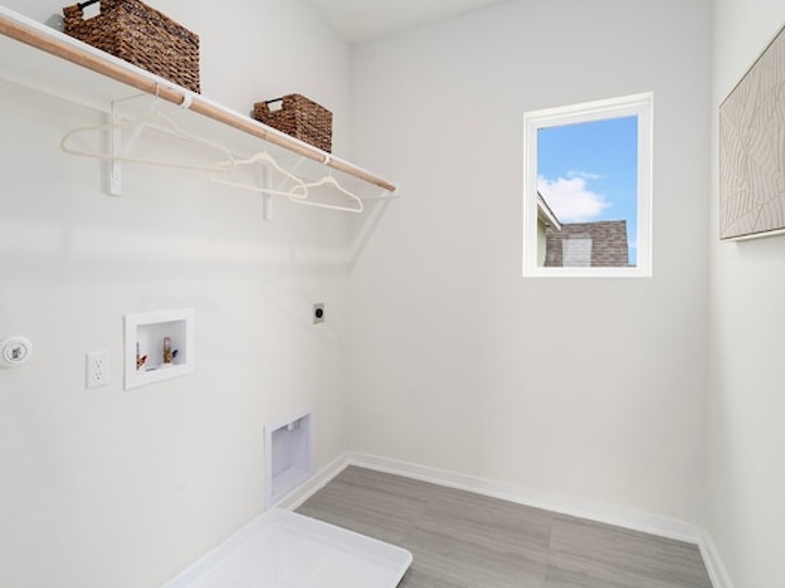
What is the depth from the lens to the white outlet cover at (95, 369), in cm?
150.4
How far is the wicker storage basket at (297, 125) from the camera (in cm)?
213.7
